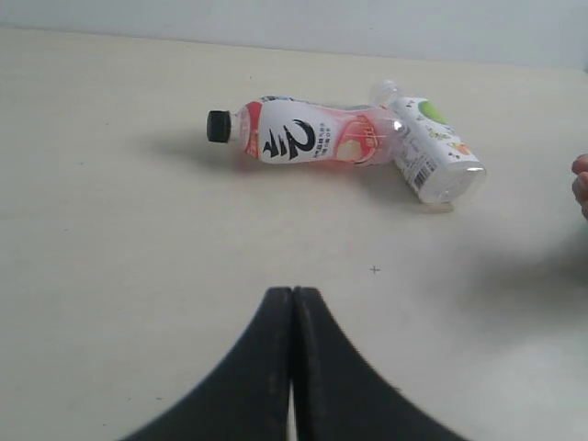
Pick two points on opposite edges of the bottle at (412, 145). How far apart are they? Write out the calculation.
Physical size ≈ 7.1 cm
Endpoints: (394, 160), (446, 120)
Size in pixels = √((446 − 394)² + (160 − 120)²) = 66 px
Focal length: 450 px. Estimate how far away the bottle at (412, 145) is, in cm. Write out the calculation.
Distance from the camera = focal length × physical size ÷ size in pixels = 450 × 7.1 ÷ 66 = 48.4 cm
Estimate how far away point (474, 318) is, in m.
0.401
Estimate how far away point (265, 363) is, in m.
0.080
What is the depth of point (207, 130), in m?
0.440
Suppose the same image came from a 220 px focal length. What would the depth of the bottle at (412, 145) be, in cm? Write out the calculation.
Distance from the camera = focal length × physical size ÷ size in pixels = 220 × 7.1 ÷ 66 = 23.7 cm
